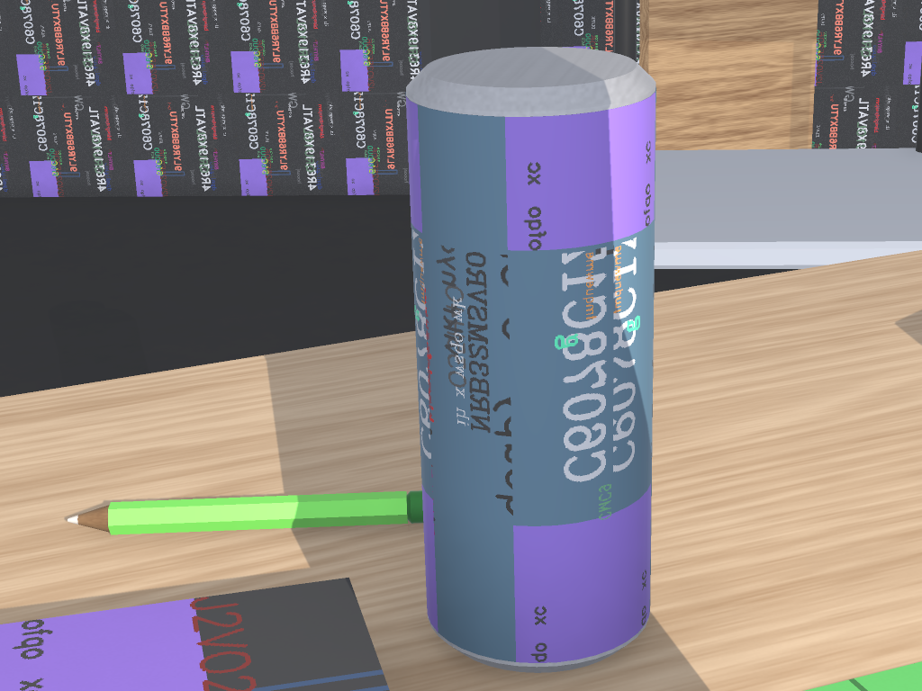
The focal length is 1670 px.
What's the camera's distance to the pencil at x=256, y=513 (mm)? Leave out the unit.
446
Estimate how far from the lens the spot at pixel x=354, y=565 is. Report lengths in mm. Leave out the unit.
429
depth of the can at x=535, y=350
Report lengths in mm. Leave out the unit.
346
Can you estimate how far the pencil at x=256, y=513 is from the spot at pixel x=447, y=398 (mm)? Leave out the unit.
107
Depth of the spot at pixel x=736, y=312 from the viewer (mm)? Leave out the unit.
604
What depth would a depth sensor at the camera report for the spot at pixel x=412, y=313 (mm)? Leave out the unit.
2976
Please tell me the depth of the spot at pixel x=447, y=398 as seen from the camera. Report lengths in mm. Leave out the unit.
359
